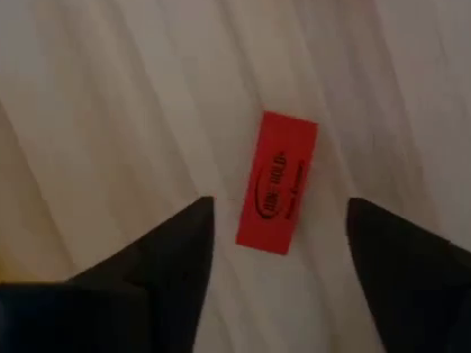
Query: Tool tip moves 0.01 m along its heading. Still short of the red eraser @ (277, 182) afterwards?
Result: Yes
